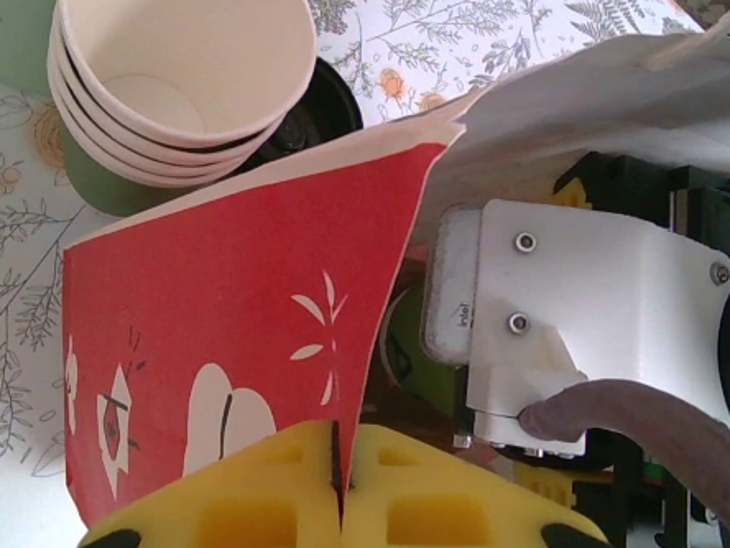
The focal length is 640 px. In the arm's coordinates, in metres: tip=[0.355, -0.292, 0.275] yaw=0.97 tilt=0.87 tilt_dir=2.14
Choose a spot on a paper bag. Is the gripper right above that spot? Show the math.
Paper bag: pixel (221, 310)
Going straight down, the gripper lands at: (122, 447)
Gap right in the picture ≈ -0.010 m, ignoring height (the point only appears right of the landing spot because of the viewpoint)
Gap up in the picture ≈ 0.027 m
Picture right, in the arm's axes = (cos(yaw), sin(yaw)) = (cos(0.97), sin(0.97)) = (0.565, 0.825)
Picture up, in the arm's axes = (-sin(yaw), cos(yaw)) = (-0.825, 0.565)
Move = gap right × picture right + gap up × picture up = -0.010 × (0.565, 0.825) + 0.027 × (-0.825, 0.565) = (-0.028, 0.007) m
Target = tip + move = (0.355, -0.292) + (-0.028, 0.007) = (0.327, -0.285) m
Length of the move = √((-0.028)² + 0.007²) = 0.029 m
Lined up (within 0.02 m)? 0.029 ≥ 0.02, so no
